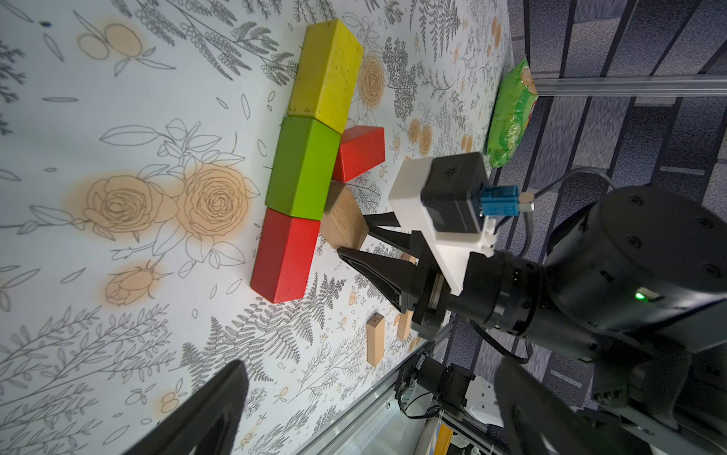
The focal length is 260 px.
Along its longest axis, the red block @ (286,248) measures 2.2 inches.
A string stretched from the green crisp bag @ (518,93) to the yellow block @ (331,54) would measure 22.1 inches.
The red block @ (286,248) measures 1.5 inches across.
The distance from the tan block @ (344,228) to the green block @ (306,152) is 2.8 inches.
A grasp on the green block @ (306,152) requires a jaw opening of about 1.6 inches.
